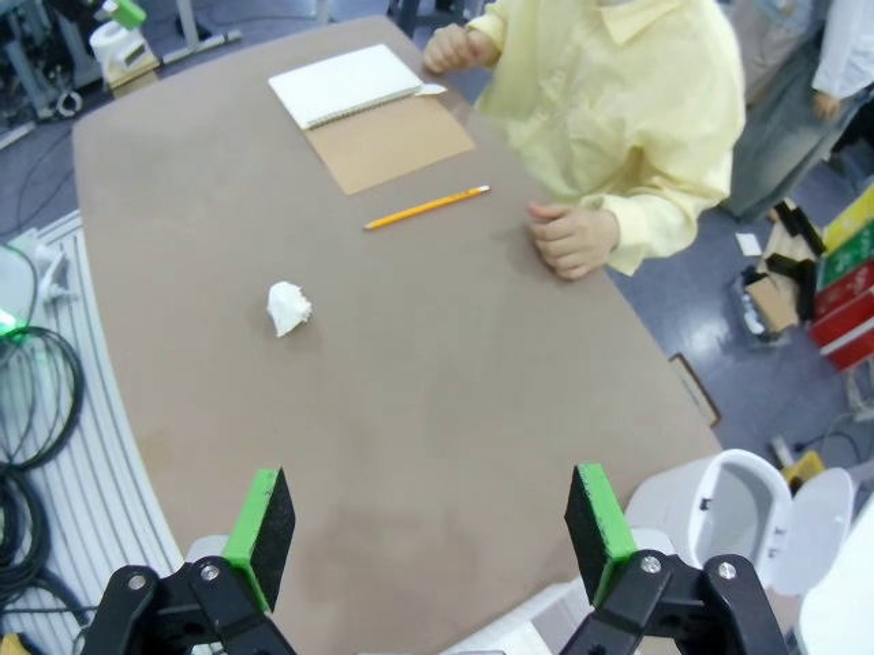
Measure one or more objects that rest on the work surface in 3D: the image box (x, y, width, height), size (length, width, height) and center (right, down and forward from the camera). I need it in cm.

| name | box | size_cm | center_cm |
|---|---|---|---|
| crumpled white paper | [266, 281, 47, 56] | [5.2, 4.5, 3.5] | [-16.2, -2.1, 51.9] |

